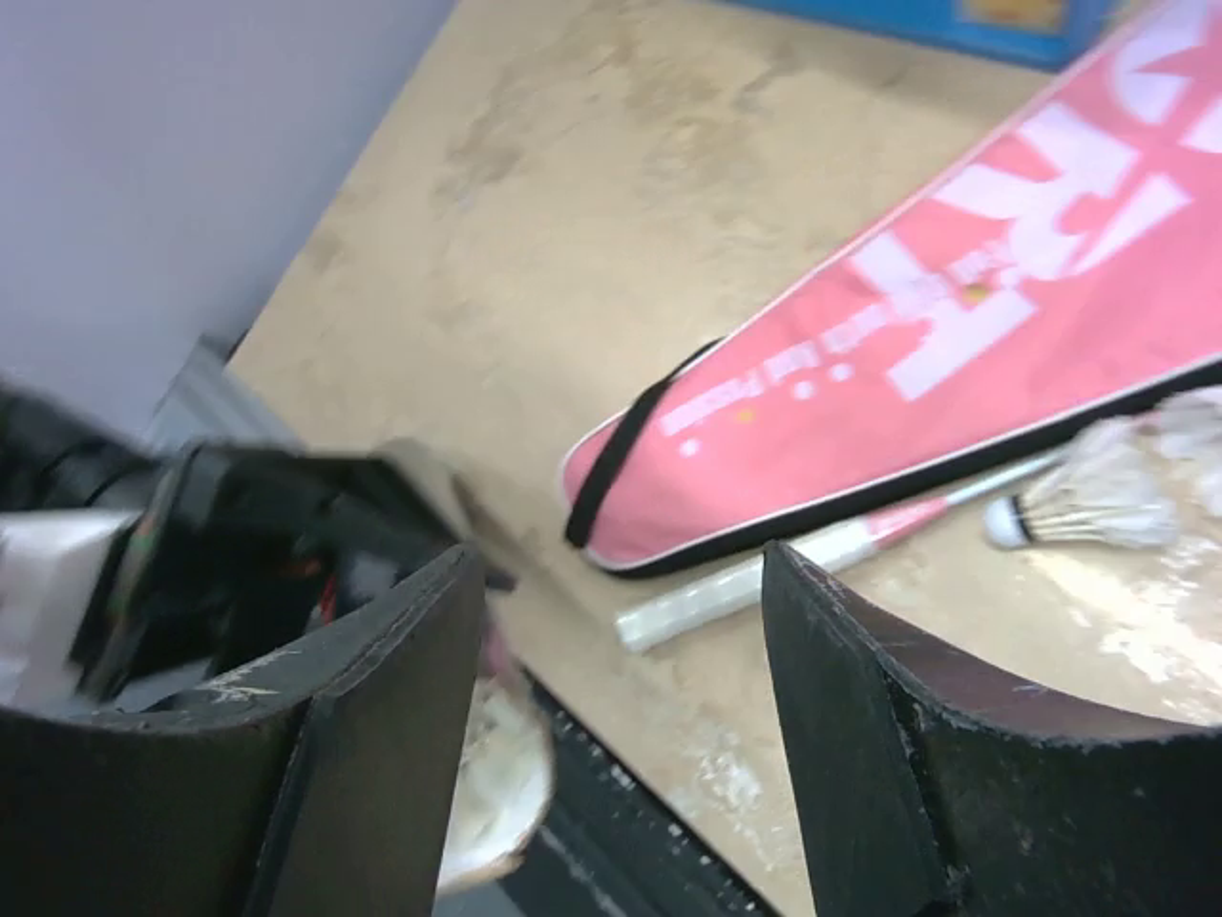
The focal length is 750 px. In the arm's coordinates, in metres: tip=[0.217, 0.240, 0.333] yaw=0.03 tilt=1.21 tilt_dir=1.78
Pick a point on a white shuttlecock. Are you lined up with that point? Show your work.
White shuttlecock: pixel (1100, 495)
Spot straight below the gripper: (860, 651)
Offset right in the picture ≈ 0.124 m
Offset up in the picture ≈ 0.066 m
Picture right, in the arm's axes = (cos(yaw), sin(yaw)) = (cos(0.03), sin(0.03)) = (1.000, 0.030)
Picture up, in the arm's axes = (-sin(yaw), cos(yaw)) = (-0.030, 1.000)
Move = offset right * picture right + offset up * picture up = 0.124 * (1.000, 0.030) + 0.066 * (-0.030, 1.000) = (0.122, 0.070) m
Target = tip + move = (0.217, 0.240) + (0.122, 0.070) = (0.339, 0.310) m
Distance to move = sqrt(0.122^2 + 0.070^2) = 0.141 m
Lined up (within 0.02 m)? 0.141 >= 0.02, so no
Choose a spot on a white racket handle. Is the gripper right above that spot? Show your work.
White racket handle: pixel (837, 545)
Spot straight below the gripper: (860, 651)
Offset right in the picture ≈ -0.004 m
Offset up in the picture ≈ 0.057 m
Picture right, in the arm's axes = (cos(yaw), sin(yaw)) = (cos(0.03), sin(0.03)) = (1.000, 0.030)
Picture up, in the arm's axes = (-sin(yaw), cos(yaw)) = (-0.030, 1.000)
Move = offset right * picture right + offset up * picture up = -0.004 * (1.000, 0.030) + 0.057 * (-0.030, 1.000) = (-0.006, 0.057) m
Target = tip + move = (0.217, 0.240) + (-0.006, 0.057) = (0.211, 0.297) m
Distance to move = sqrt((-0.006)^2 + 0.057^2) = 0.057 m
Lined up (within 0.02 m)? 0.057 >= 0.02, so no
